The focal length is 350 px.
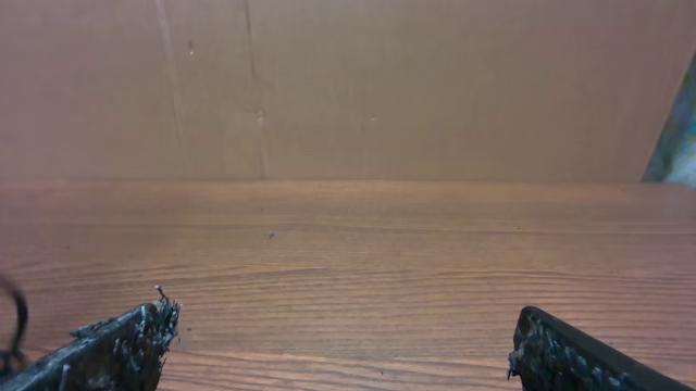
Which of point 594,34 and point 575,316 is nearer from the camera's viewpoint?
point 575,316

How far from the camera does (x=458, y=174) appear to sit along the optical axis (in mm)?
621

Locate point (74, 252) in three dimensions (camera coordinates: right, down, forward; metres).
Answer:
(-0.345, 0.075, 0.446)

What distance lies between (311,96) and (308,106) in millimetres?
19

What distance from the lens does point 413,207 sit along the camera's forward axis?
0.537 m

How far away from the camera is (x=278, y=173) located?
0.641m

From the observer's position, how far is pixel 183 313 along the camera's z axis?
0.348 metres

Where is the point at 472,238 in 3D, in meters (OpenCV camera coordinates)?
(0.166, 0.058, 0.459)

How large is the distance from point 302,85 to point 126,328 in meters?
0.541

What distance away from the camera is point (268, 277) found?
1.299 feet

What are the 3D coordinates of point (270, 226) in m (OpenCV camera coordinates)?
(-0.105, 0.046, 0.498)

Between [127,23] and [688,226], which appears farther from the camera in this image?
[127,23]

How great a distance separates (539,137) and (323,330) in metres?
0.485

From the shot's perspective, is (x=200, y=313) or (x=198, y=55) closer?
(x=200, y=313)

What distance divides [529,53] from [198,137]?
559mm

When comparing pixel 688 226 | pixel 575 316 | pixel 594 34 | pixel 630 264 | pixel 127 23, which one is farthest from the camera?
pixel 127 23

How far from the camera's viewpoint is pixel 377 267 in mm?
408

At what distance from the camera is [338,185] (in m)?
0.617

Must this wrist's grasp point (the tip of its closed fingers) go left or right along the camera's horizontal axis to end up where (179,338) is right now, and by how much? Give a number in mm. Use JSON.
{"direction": "left", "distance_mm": 150}

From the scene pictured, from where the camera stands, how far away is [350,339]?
0.316 metres

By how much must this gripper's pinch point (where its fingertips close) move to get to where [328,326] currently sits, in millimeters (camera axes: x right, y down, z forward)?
(-15, 89, 235)

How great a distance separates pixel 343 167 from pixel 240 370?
0.400m

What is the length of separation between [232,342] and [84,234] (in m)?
0.322

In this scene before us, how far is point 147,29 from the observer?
0.554 metres

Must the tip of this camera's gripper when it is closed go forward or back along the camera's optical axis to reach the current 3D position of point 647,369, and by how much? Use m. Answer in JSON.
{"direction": "back", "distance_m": 0.033}

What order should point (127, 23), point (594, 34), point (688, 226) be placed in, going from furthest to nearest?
point (127, 23), point (594, 34), point (688, 226)

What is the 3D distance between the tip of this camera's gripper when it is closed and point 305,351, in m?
0.236
